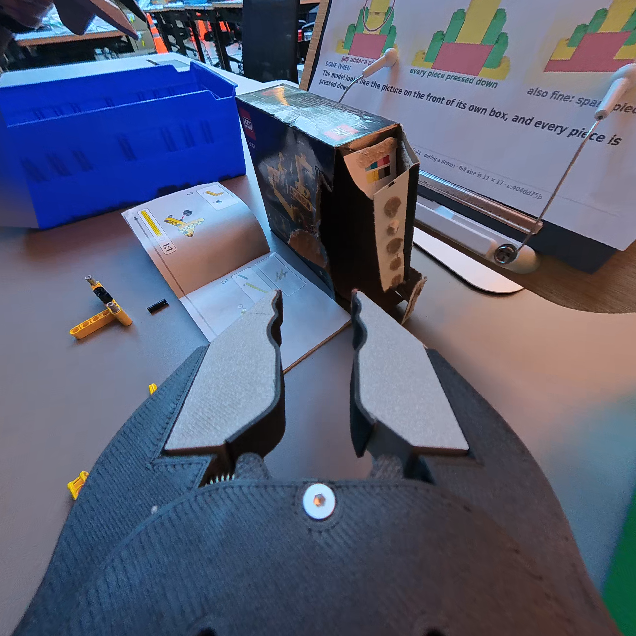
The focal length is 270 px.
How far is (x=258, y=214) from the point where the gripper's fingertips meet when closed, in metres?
0.223

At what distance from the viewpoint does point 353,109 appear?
0.536 feet

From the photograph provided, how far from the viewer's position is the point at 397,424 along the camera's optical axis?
0.222ft

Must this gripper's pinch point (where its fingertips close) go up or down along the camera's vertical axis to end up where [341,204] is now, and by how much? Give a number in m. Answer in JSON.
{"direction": "up", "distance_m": 0.055}

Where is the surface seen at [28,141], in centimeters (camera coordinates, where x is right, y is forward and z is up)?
(-28.3, 26.1, 17.2)

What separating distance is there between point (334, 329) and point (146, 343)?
15.2 centimetres

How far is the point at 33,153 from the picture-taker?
269mm

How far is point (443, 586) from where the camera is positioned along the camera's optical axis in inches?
1.59

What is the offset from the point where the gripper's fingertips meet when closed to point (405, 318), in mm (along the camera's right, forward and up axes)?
(69, 54, -14)

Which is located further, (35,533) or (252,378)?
(35,533)

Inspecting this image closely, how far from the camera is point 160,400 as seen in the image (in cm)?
7.4

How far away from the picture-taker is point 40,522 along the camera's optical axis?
144 millimetres

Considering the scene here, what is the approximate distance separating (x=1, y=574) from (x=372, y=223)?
0.865 ft

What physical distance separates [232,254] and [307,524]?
0.243 m

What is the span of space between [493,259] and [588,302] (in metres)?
0.054

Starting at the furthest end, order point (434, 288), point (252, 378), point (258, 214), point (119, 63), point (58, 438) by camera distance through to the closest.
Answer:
point (119, 63) → point (258, 214) → point (434, 288) → point (58, 438) → point (252, 378)

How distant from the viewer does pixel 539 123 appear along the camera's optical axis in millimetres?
152

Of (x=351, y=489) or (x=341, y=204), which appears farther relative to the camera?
(x=341, y=204)

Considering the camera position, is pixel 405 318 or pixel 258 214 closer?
pixel 405 318

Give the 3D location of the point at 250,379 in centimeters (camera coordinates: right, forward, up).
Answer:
(-2.0, 8.0, -1.9)

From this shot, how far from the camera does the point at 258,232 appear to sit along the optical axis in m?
0.263

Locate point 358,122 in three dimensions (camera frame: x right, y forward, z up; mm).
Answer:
(23, 150, 110)

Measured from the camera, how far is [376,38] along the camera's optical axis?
0.695 feet

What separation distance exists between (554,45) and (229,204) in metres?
0.250

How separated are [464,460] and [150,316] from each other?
251mm

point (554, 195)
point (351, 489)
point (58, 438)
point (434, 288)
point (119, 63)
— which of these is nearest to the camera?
point (351, 489)

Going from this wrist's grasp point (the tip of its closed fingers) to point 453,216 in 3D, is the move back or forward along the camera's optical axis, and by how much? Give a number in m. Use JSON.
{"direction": "forward", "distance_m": 0.023}
